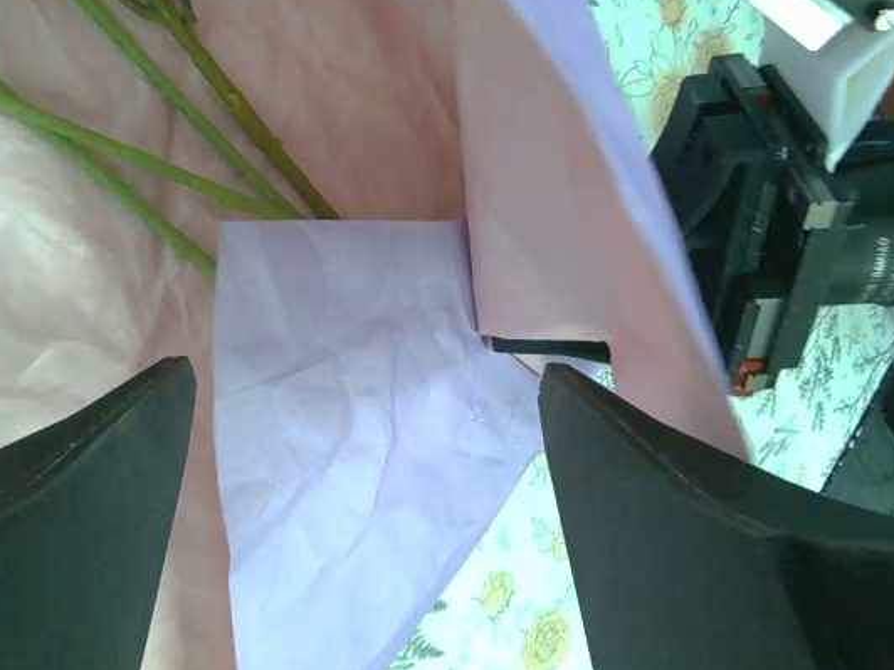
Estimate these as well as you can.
### Please find the distance between the paper near (378, 418) and the gripper's fingertips.
118 millimetres

